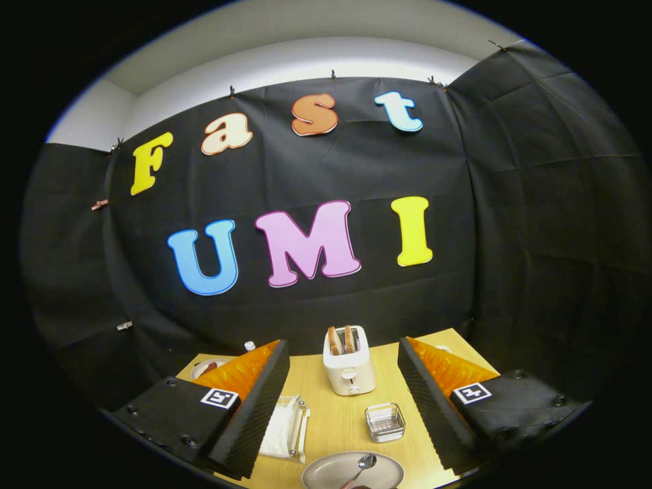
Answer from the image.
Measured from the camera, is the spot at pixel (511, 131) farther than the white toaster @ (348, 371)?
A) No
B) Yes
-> B
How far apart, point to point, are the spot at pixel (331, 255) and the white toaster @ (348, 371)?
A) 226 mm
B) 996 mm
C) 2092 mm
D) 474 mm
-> D
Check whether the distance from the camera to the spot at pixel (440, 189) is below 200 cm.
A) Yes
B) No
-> A
